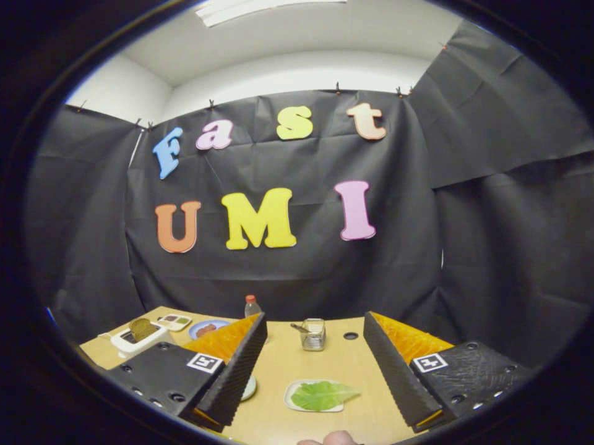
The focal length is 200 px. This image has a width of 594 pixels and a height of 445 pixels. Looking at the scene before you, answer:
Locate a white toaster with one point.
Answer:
(137,337)

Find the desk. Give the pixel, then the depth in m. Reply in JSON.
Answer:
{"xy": [288, 371], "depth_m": 0.418}

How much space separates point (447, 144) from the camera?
0.641 metres

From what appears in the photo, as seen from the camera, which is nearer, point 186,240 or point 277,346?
point 277,346

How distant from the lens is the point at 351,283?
2.954 ft

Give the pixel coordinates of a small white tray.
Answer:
(290, 403)

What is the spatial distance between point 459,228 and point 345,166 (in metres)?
0.636

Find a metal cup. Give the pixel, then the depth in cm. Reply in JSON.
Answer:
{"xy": [313, 334], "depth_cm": 54.3}

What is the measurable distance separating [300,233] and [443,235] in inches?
27.68

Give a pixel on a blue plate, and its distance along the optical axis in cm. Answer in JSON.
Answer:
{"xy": [208, 327], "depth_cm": 66.6}

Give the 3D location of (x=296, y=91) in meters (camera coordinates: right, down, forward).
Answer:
(-0.035, -0.910, 0.954)

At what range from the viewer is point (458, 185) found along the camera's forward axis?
2.075ft

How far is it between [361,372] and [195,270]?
93.1 centimetres

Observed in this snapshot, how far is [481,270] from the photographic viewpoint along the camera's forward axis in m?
0.491

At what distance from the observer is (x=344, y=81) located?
93.9 cm

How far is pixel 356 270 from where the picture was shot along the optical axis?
900 mm

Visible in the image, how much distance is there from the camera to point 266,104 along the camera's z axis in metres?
0.973

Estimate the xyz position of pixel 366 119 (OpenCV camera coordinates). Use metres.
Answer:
(0.360, -0.650, 0.898)

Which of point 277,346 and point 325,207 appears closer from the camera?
point 277,346

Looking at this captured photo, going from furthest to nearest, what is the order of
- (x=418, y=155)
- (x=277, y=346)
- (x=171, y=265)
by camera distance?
(x=171, y=265)
(x=418, y=155)
(x=277, y=346)

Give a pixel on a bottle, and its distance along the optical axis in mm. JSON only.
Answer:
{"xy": [252, 306], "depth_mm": 587}

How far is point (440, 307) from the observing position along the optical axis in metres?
0.714

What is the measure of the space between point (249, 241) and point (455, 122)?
1.157 metres
